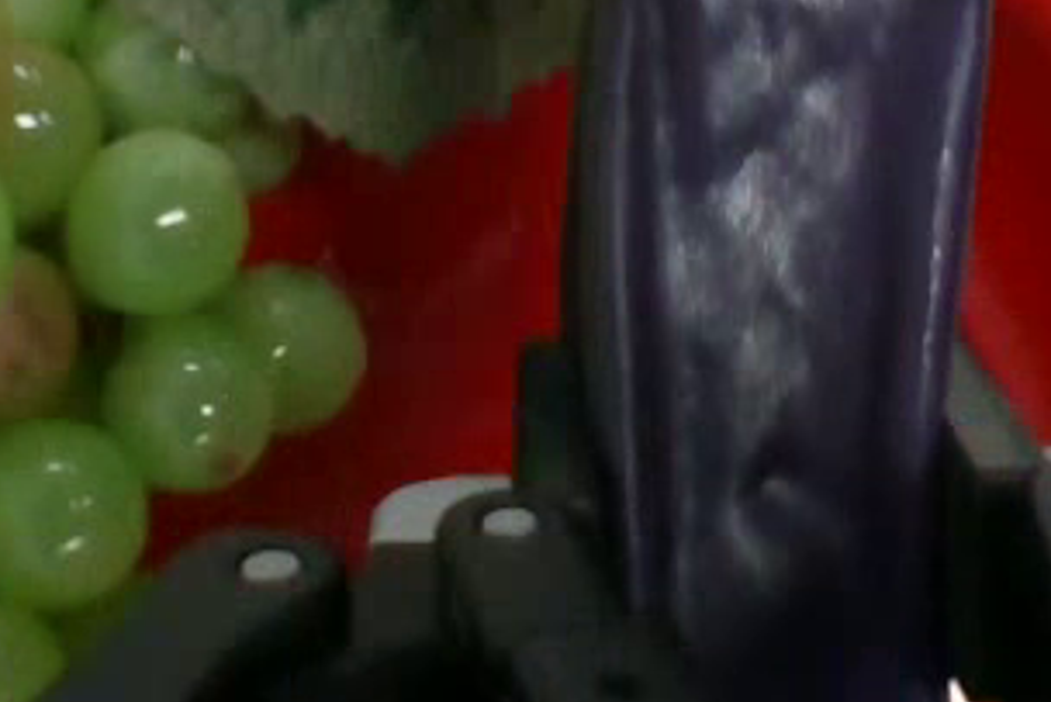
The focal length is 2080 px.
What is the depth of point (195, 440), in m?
0.217
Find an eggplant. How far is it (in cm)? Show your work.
Location: (783, 81)
Edges: (571, 162), (974, 186)
Span in pixels = sqrt((974 - 571)**2 + (186 - 162)**2) = 404 px
Physical span ~ 3.3 cm
Depth = focal length * physical span / span in pixels = 2080 * 3.3 / 404 = 17.0 cm
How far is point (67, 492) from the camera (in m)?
0.207
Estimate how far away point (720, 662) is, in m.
0.168
